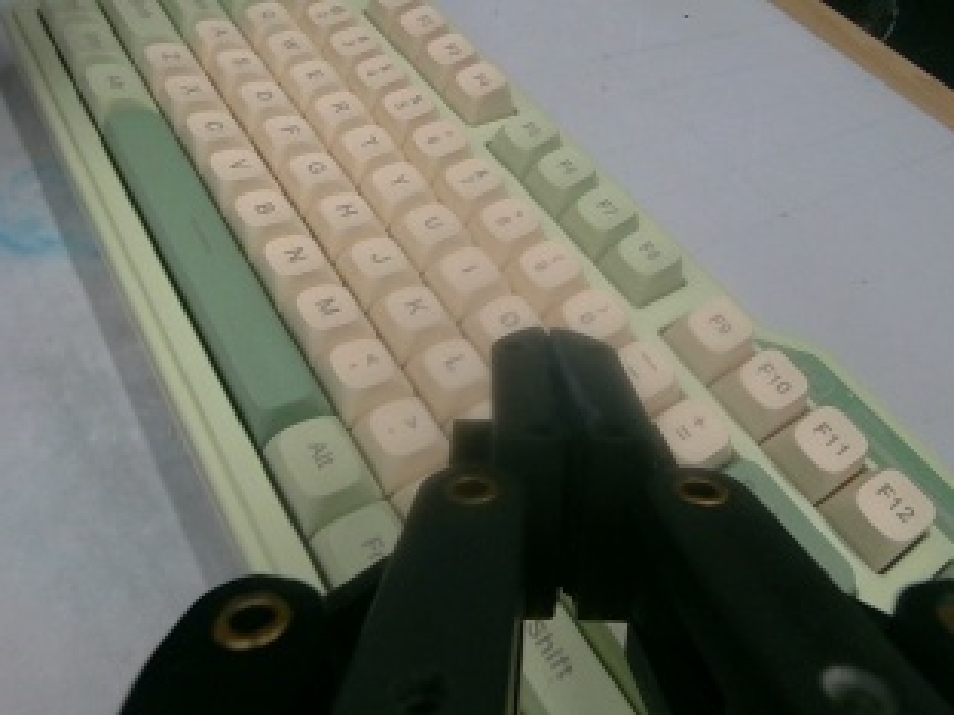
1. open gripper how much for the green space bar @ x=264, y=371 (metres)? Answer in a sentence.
The green space bar @ x=264, y=371 has a width of 0.018 m.
